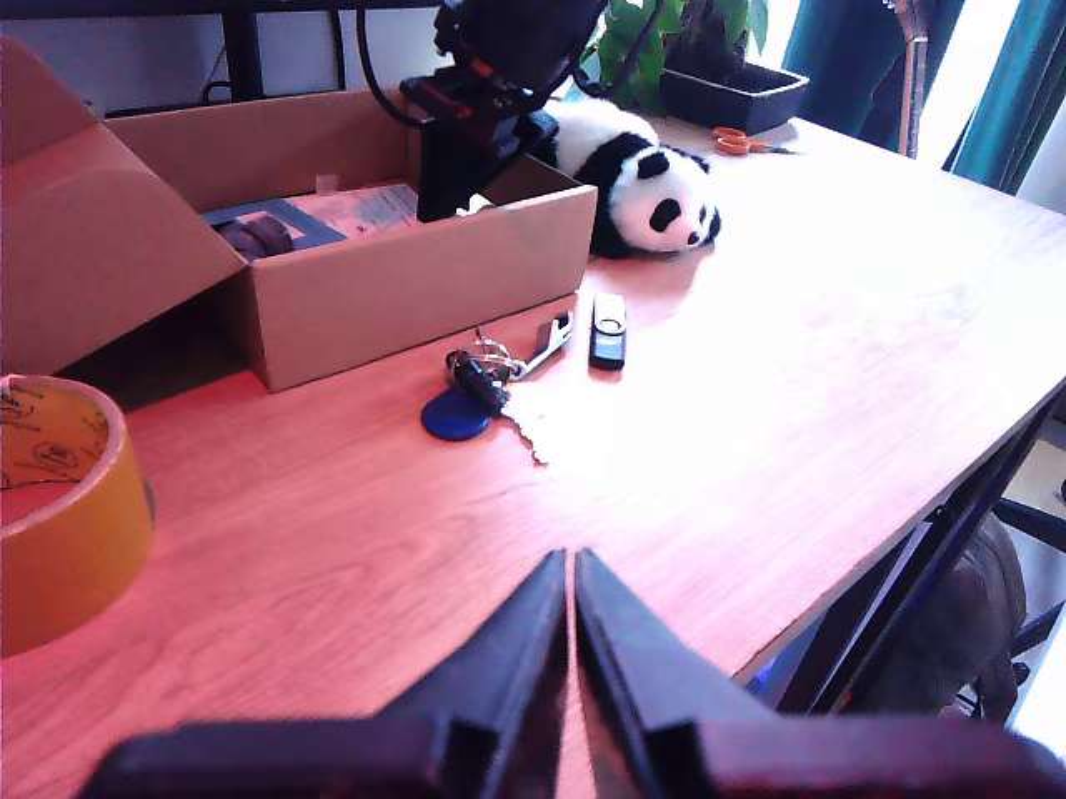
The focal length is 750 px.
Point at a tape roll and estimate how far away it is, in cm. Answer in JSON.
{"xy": [59, 501], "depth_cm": 22.9}
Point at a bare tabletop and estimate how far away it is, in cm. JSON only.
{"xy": [800, 383], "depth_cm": 42.0}
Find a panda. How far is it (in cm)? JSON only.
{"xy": [642, 185], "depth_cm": 49.8}
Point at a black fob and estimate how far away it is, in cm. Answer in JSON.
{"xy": [608, 330], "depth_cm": 42.7}
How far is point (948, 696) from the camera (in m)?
0.92
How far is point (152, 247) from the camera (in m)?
0.30
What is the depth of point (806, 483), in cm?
35.3
